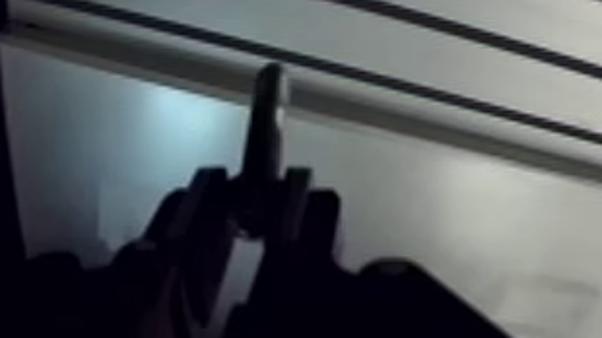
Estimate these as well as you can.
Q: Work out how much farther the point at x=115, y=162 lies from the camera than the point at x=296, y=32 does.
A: 8.8 cm
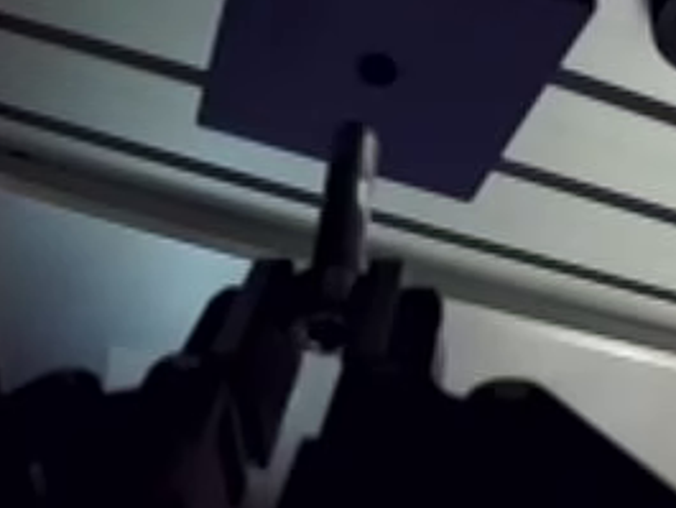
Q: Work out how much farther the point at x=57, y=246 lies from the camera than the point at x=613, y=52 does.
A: 11.9 cm
